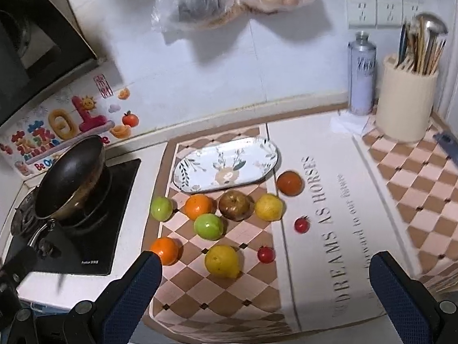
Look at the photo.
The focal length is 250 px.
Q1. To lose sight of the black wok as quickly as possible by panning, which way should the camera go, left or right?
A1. right

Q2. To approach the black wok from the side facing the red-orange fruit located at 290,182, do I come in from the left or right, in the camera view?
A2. right

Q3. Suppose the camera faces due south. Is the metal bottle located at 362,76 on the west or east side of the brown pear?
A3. west

